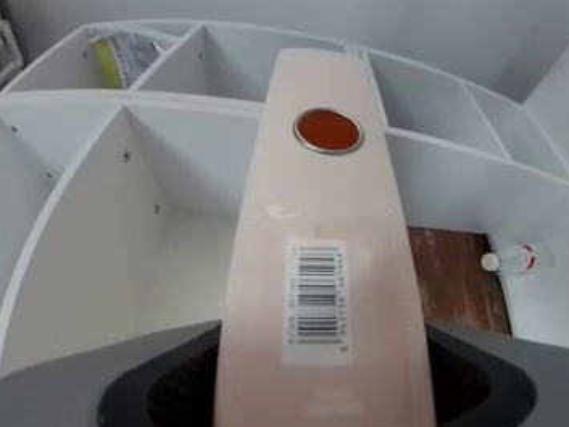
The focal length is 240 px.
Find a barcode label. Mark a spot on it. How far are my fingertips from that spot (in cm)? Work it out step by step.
Where the fingertips would meet: pixel (338, 313), depth ≈ 11.0 cm
Barcode label: pixel (315, 265), depth ≈ 9.5 cm
Ahead = object depth − fingertip depth = 9.5 − 11.0 = -1.5 cm
Right of the fingertips ≈ -1.1 cm
Down from the fingertips ≈ -2.8 cm
Distance = √(ahead² + right² + down²) = √((-1.5)² + (-1.1)² + (-2.8)²) = 3.4 cm
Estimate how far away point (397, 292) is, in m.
0.094
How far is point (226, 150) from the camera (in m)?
0.302
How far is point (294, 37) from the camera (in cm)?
42.5
